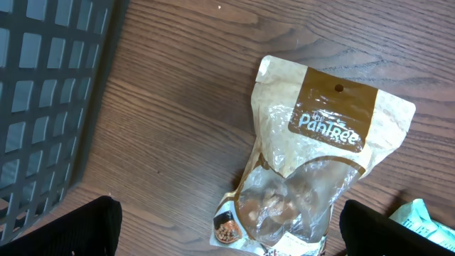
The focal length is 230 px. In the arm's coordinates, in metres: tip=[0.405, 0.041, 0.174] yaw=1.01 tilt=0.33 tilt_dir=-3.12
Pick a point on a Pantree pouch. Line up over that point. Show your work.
Pantree pouch: pixel (332, 123)
Where the gripper would land: (255, 134)
Error right in the image ≈ 0.072 m
Error up in the image ≈ 0.018 m
Image right, in the arm's axes = (cos(yaw), sin(yaw)) = (cos(1.01), sin(1.01)) = (0.532, 0.847)
Image up, in the arm's axes = (-sin(yaw), cos(yaw)) = (-0.847, 0.532)
Move = error right × image right + error up × image up = 0.072 × (0.532, 0.847) + 0.018 × (-0.847, 0.532) = (0.023, 0.071) m
Target = tip + move = (0.405, 0.041) + (0.023, 0.071) = (0.428, 0.112) m
Length of the move = √(0.023² + 0.071²) = 0.075 m
Lined up before moving (within 0.02 m)? 0.075 ≥ 0.02, so no
